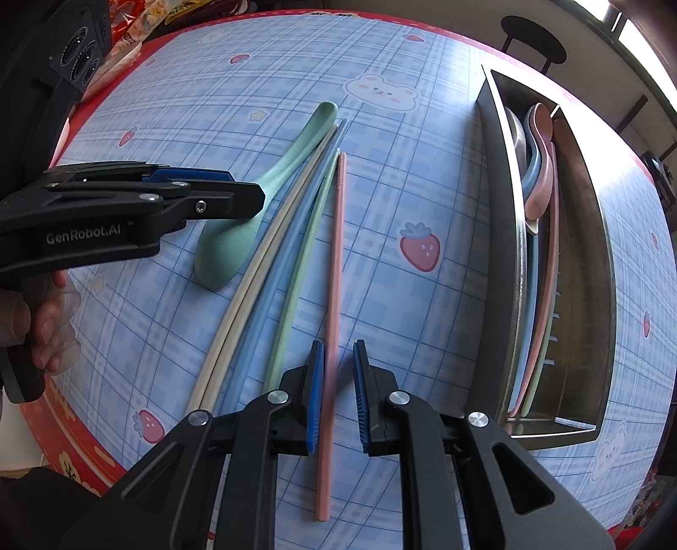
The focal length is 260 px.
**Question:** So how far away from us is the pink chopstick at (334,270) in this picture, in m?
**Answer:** ~0.140m

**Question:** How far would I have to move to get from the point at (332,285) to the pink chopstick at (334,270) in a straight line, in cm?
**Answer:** ~0.8cm

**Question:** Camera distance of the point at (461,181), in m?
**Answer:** ~0.156m

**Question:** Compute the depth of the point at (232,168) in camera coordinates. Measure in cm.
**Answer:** ~16.4cm

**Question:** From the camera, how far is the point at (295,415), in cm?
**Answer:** ~7.6cm

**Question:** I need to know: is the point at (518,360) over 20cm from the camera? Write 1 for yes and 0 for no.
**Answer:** 0

